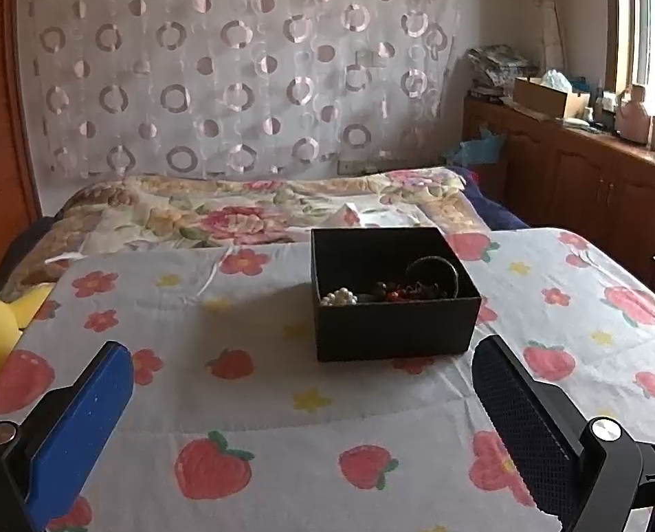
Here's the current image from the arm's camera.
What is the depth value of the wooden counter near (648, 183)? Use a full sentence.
The wooden counter near (648, 183) has a depth from the camera of 1.110 m.
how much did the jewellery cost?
i can't tell what the jewellery cost from a photo.
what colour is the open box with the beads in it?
the open box is black.
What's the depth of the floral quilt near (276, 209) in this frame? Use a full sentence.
The depth at the floral quilt near (276, 209) is 1.271 m.
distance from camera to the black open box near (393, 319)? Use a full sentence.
The black open box near (393, 319) appears at a camera distance of 0.305 m.
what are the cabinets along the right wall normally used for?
they're normally used for storing household things.
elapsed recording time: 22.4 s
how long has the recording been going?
it's been going for 22.4 s.
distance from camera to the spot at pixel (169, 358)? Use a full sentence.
The picture puts the spot at pixel (169, 358) at a depth of 0.317 m.
